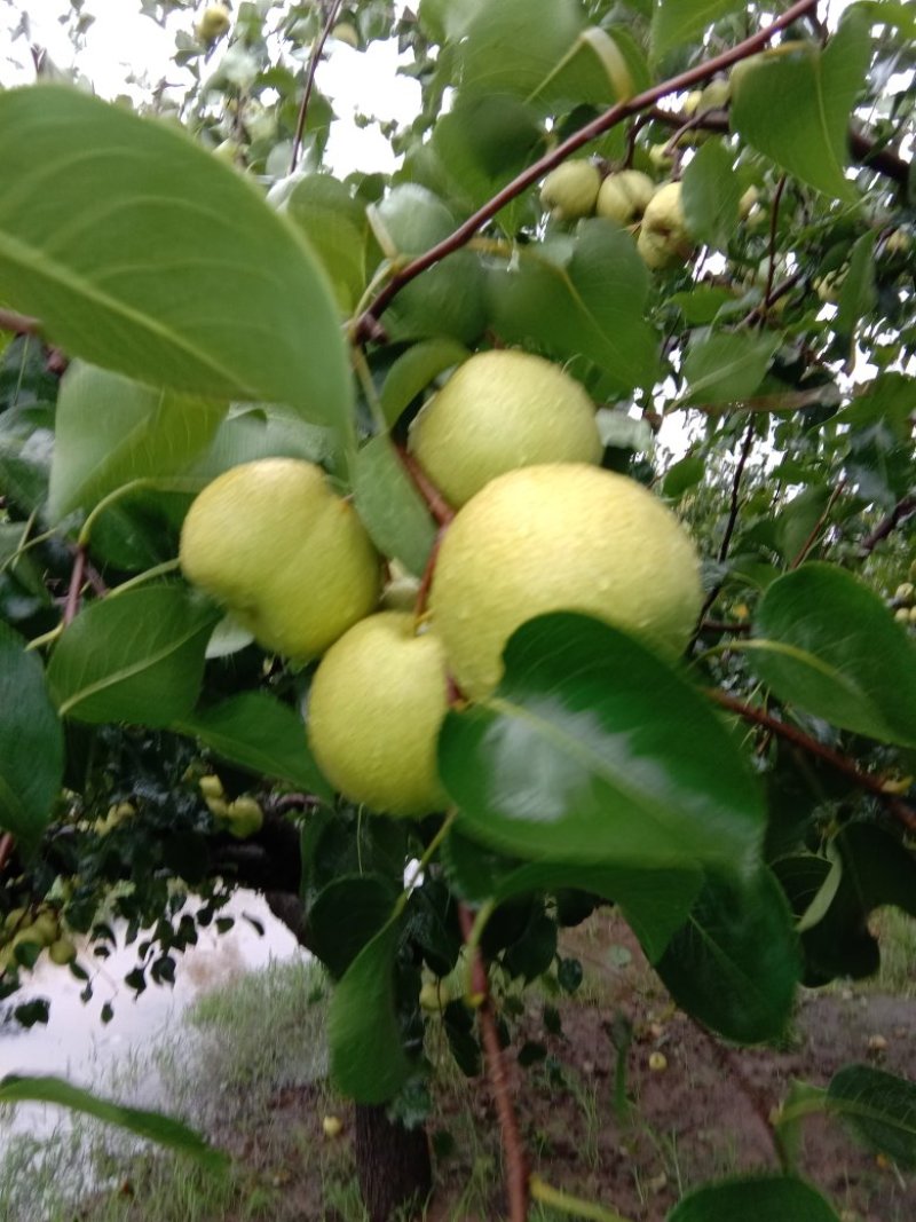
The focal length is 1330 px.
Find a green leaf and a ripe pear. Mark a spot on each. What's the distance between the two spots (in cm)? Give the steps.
Green leaf: at (599, 757), depth ≈ 30.3 cm
Ripe pear: at (559, 566), depth ≈ 33.3 cm
Offset in the image plane ≈ 4.5 cm
Depth offset = 33.3 - 30.3 = 3.0 cm
Distance = sqrt(offset in the image plane^2 + depth offset^2) = sqrt(4.5^2 + 3.0^2) = 5.4 cm
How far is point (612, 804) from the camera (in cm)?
29.5
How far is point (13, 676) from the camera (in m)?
0.405
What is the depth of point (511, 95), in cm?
44.2
